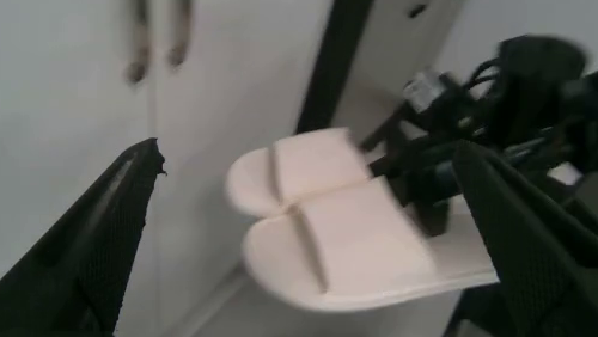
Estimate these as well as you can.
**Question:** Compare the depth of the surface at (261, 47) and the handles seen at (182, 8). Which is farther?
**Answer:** That would be the surface at (261, 47).

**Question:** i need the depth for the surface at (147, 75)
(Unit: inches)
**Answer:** I'd estimate 12.7 inches.

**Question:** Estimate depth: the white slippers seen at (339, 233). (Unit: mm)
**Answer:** It's 285 millimeters away.

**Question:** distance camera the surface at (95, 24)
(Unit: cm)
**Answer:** 26.2 centimeters, roughly.

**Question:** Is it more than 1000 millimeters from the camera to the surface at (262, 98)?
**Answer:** No

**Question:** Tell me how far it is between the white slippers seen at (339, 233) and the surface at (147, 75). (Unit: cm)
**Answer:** ~20.7 centimeters

